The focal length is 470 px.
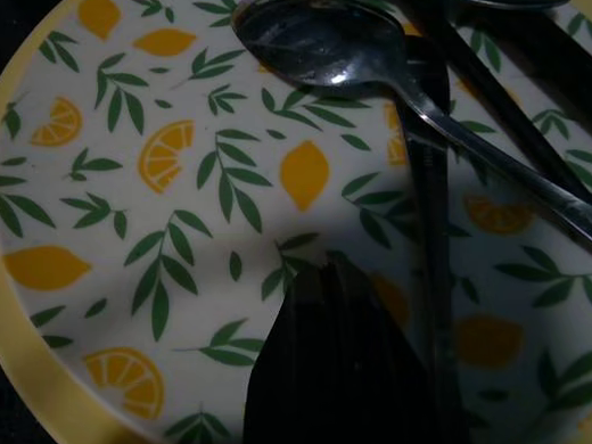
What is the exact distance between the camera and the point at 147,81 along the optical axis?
0.437 ft

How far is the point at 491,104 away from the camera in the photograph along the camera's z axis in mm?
124

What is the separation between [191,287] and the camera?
0.351 ft

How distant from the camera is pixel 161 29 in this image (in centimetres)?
14.0

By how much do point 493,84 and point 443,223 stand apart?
0.145 ft

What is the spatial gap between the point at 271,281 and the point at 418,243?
0.035 m

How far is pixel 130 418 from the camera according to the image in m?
0.094

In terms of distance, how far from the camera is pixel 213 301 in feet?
0.345

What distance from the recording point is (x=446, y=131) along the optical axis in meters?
0.115

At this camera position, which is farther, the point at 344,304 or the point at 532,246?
the point at 532,246

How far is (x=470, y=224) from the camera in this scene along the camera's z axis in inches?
4.33

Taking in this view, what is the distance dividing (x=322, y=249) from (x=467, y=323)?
0.116ft

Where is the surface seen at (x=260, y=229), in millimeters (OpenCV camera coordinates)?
(-9, 2, 112)

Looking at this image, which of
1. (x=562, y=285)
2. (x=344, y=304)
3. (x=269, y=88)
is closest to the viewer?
(x=344, y=304)

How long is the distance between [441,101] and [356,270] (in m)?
0.055

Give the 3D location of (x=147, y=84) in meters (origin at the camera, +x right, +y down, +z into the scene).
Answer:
(-0.043, -0.040, 0.133)

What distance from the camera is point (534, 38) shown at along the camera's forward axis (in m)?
0.126

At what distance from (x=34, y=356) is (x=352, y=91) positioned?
10.1 cm

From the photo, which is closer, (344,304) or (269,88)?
(344,304)

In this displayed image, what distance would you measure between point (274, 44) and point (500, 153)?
67 millimetres

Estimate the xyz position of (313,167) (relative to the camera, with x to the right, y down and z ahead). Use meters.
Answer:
(0.005, -0.014, 0.119)

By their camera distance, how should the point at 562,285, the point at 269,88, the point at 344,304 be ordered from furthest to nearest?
the point at 269,88 → the point at 562,285 → the point at 344,304

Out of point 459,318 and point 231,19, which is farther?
point 231,19
